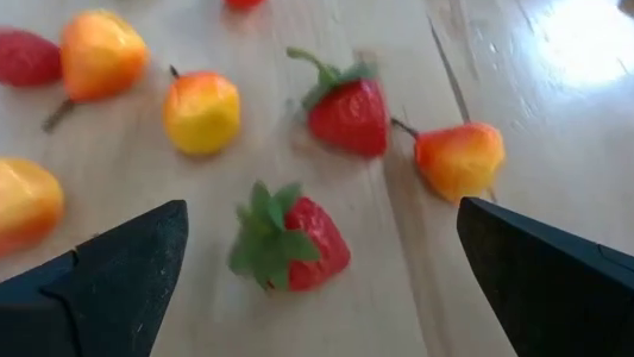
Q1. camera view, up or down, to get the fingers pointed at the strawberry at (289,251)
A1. down

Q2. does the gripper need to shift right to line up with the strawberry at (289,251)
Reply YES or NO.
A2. NO.

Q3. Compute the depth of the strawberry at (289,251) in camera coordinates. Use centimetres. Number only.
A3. 11.5

